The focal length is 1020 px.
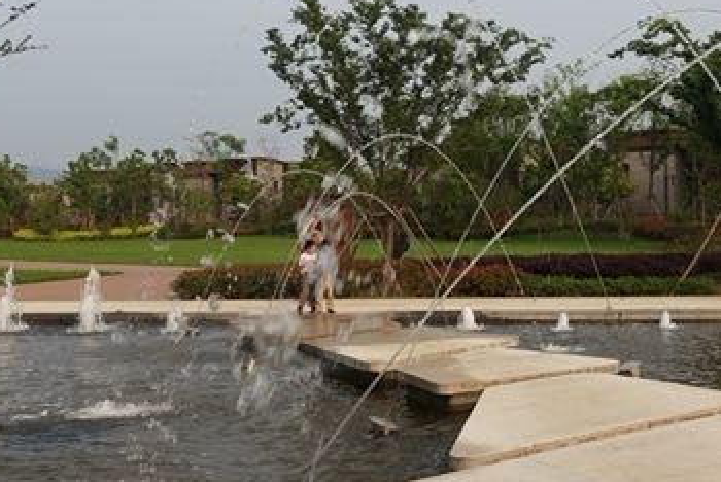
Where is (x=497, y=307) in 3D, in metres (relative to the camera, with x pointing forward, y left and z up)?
(21.52, -2.91, -1.40)

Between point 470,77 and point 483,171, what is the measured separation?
9.66 metres

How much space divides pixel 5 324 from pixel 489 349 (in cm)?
1101

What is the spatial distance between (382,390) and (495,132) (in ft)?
60.3

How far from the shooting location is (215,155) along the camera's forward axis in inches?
2523

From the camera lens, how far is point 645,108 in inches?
1180

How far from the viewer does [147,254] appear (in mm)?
45166

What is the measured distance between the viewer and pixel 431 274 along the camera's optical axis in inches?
1050

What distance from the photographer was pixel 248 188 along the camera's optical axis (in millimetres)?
58784

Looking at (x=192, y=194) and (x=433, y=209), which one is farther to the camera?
(x=192, y=194)

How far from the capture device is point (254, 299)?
24.9 metres

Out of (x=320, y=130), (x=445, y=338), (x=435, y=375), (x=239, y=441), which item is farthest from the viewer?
(x=320, y=130)

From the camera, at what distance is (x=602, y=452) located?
756 cm

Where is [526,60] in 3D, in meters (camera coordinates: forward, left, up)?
(25.84, -4.30, 4.67)

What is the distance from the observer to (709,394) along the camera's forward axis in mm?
9444

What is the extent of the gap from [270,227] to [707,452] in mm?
48733

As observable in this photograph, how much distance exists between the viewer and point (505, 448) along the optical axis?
25.1ft

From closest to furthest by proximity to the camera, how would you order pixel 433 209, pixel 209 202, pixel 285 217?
pixel 433 209, pixel 285 217, pixel 209 202

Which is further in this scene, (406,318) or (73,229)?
(73,229)

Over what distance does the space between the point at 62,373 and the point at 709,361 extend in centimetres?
888

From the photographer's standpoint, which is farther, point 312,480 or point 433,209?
point 433,209

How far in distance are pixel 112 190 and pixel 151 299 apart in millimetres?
44317

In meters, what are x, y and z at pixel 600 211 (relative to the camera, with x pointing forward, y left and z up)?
(53.22, -12.76, 1.58)
